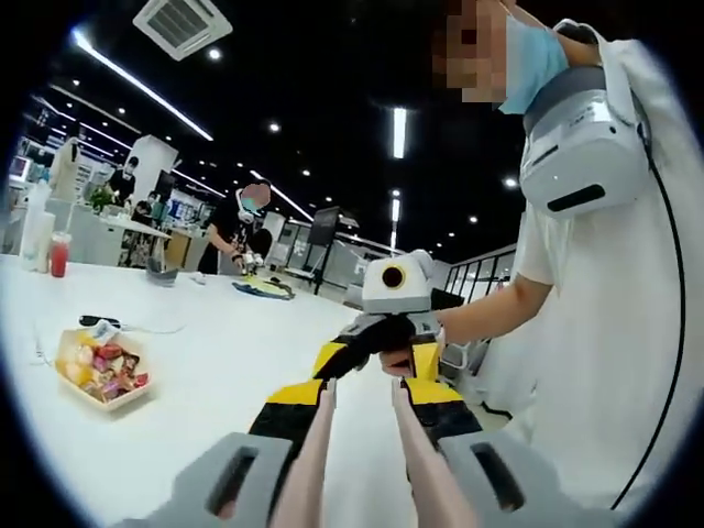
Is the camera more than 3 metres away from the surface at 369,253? yes
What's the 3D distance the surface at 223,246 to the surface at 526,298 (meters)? 1.574
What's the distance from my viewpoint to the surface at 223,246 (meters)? 1.339
